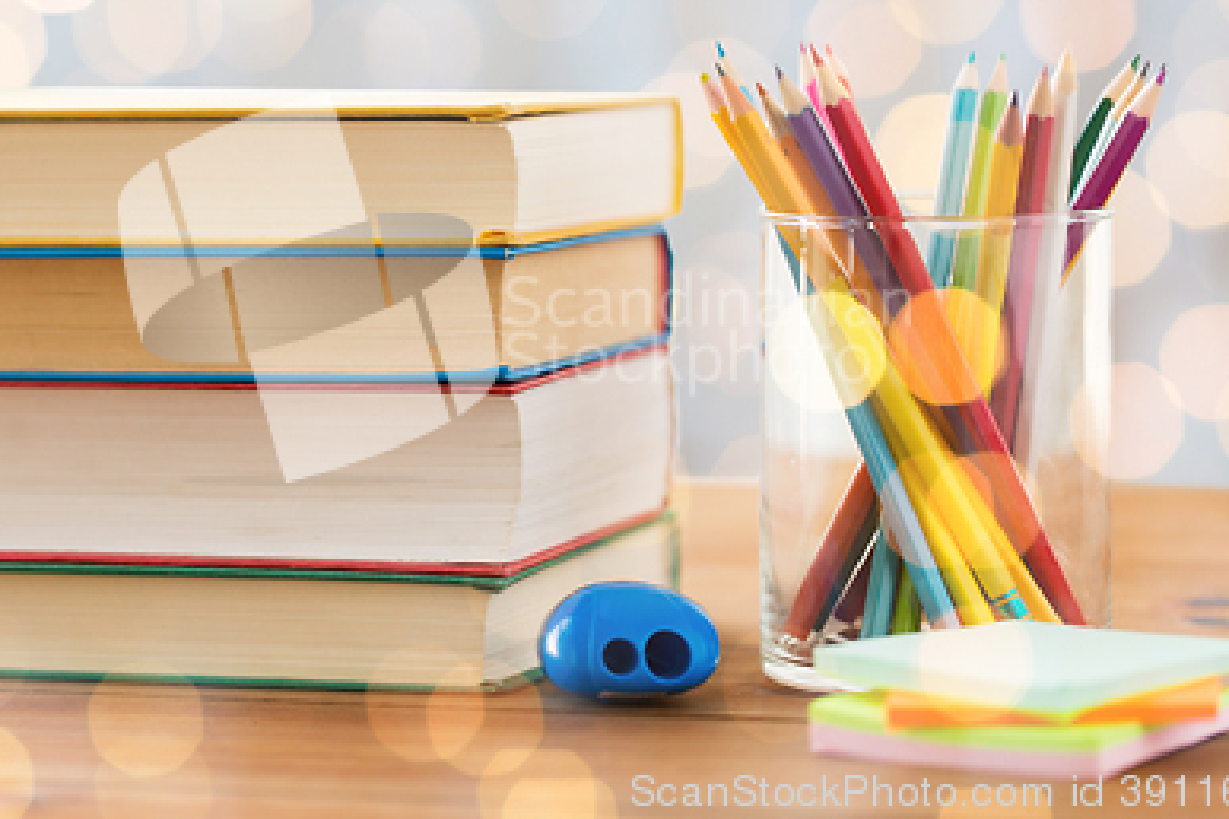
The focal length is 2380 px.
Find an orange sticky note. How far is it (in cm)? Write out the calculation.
Position in the image: (1109, 712)
Endpoints: (887, 715), (1221, 703)
Apparent size = √((1221 − 887)² + (715 − 703)²) = 334 px
Actual size ≈ 8.5 cm
Distance = focal length × actual size / apparent size = 2380 × 8.5 / 334 = 60.6 cm
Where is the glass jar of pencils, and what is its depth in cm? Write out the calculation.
Position in the image: (932, 426)
Endpoints: (830, 687), (976, 223)
Apparent size = √((976 − 830)² + (687 − 223)²) = 486 px
Actual size ≈ 13.8 cm
Distance = focal length × actual size / apparent size = 2380 × 13.8 / 486 = 67.6 cm
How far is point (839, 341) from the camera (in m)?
0.68
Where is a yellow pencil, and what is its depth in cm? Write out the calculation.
Position in the image: (932, 465)
Endpoints: (830, 290), (1017, 611)
Apparent size = √((1017 − 830)² + (611 − 290)²) = 371 px
Actual size ≈ 10.3 cm
Distance = focal length × actual size / apparent size = 2380 × 10.3 / 371 = 66.1 cm
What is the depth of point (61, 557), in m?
0.71
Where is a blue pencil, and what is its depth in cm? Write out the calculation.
Position in the image: (954, 169)
Endpoints: (938, 284), (970, 52)
Apparent size = √((970 − 938)² + (284 − 52)²) = 234 px
Actual size ≈ 6.8 cm
Distance = focal length × actual size / apparent size = 2380 × 6.8 / 234 = 69.2 cm
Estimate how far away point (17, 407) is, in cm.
71.9
